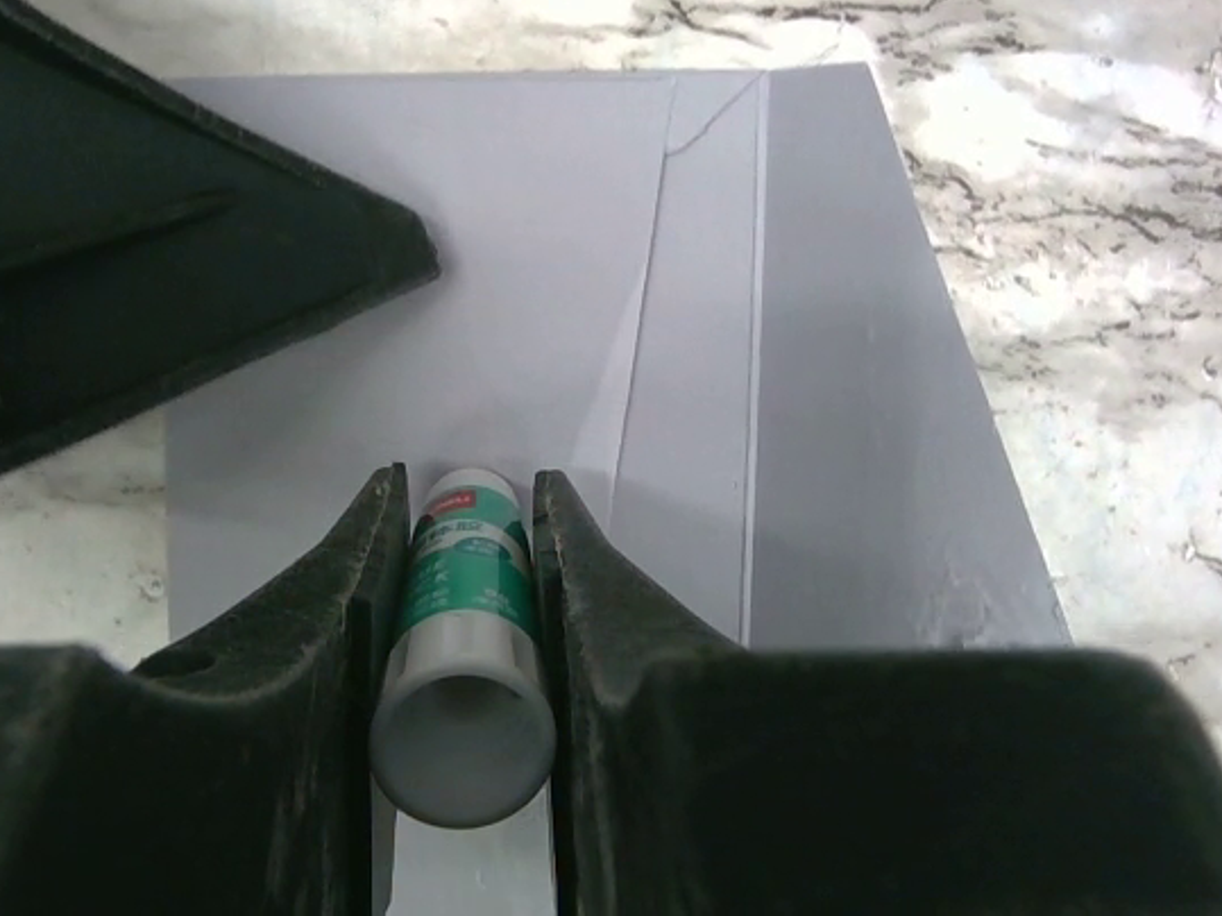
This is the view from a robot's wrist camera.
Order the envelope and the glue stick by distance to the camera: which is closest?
the glue stick
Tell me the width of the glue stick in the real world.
1.7 centimetres
